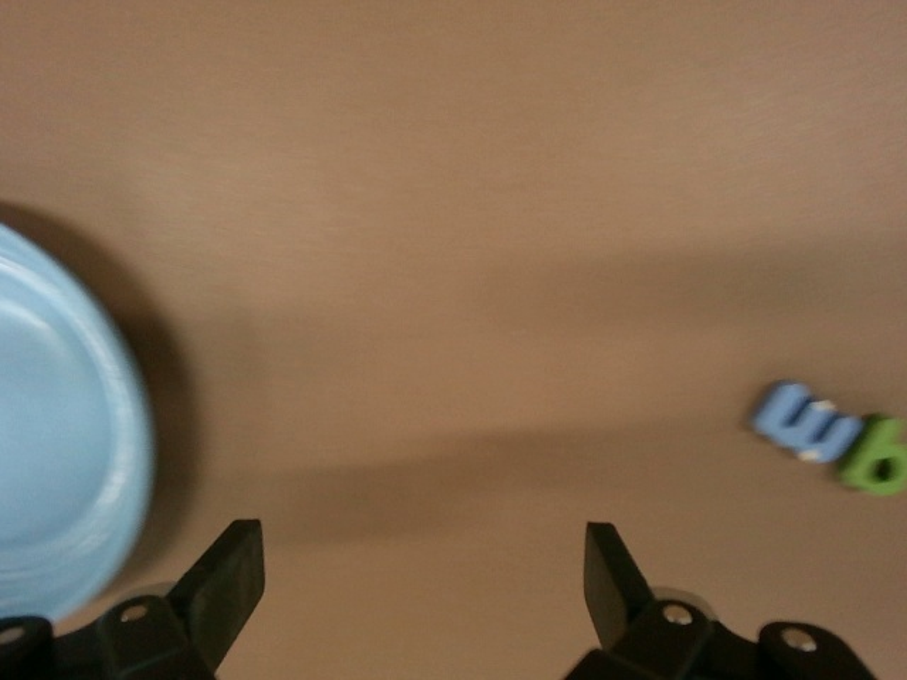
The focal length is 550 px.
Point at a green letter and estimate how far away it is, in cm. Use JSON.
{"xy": [873, 466], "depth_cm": 23.8}
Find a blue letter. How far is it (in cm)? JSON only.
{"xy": [801, 424], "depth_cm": 23.0}
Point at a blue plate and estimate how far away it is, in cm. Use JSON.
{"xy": [74, 407], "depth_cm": 24.5}
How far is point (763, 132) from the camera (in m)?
0.217
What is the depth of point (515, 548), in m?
0.253
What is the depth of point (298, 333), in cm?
24.0
